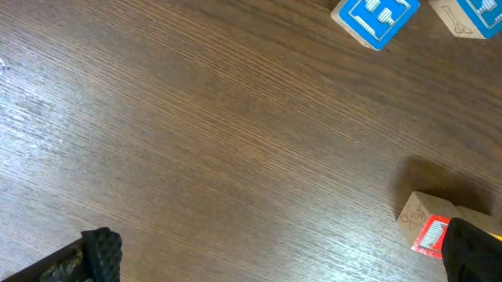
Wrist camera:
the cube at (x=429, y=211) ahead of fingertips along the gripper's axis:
8.3 centimeters
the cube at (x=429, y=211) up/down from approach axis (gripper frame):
down: 5.7 centimeters
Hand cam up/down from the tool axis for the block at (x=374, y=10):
up
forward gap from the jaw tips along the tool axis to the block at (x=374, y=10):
9.5 centimeters
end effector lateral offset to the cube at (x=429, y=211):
right: 10.0 centimeters
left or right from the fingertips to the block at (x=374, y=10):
right
